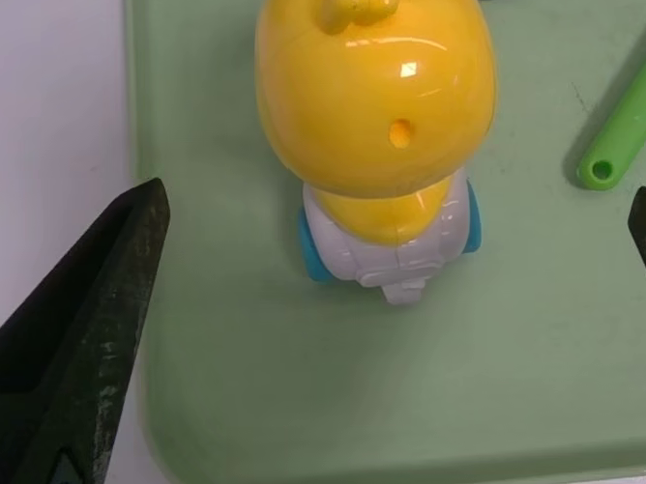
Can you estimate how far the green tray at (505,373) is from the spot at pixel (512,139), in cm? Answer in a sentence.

A straight line from the spot at pixel (512,139) to the green tray at (505,373) would be 8.0 centimetres long.

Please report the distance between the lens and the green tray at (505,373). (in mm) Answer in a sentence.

The z-distance from the camera to the green tray at (505,373) is 203 millimetres.

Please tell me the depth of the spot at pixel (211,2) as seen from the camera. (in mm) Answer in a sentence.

The spot at pixel (211,2) appears at a camera distance of 236 millimetres.

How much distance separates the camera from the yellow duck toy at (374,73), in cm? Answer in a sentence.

The yellow duck toy at (374,73) is at a depth of 10.3 centimetres.

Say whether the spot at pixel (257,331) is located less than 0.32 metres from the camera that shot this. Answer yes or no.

yes

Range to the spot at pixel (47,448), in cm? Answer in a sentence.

From the viewpoint of this photo, the spot at pixel (47,448) is 7.3 centimetres away.

